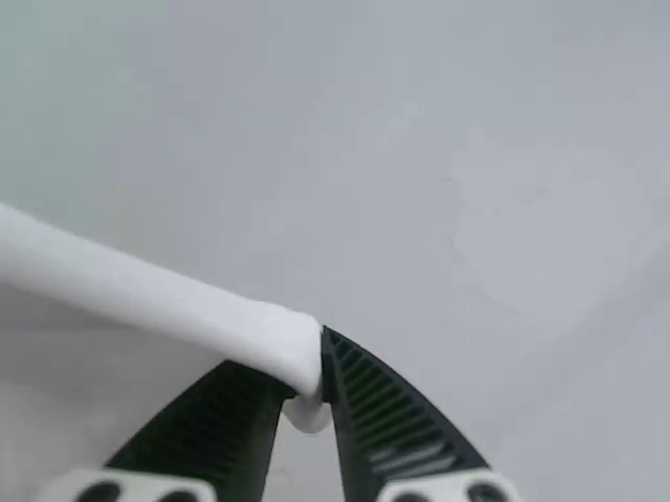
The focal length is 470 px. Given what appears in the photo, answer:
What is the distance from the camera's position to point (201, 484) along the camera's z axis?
75 mm
